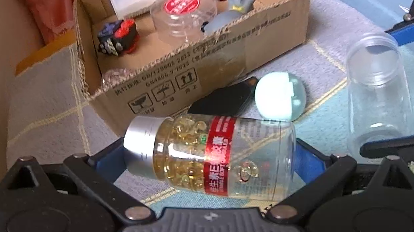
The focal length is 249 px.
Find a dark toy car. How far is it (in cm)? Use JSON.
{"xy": [117, 38], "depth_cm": 28.5}
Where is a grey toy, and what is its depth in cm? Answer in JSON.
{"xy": [230, 12], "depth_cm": 27.4}
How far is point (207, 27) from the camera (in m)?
0.274
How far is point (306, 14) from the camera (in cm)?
26.3
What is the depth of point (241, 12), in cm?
27.6
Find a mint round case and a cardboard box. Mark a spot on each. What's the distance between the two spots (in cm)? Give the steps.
Mint round case: at (276, 94), depth ≈ 23.3 cm
Cardboard box: at (213, 57), depth ≈ 23.1 cm
Offset in the image plane ≈ 7.0 cm
Depth offset = 23.3 - 23.1 = 0.2 cm
Straight-line distance = √(offset in the image plane² + depth offset²) = √(7.0² + 0.2²) = 7.0 cm
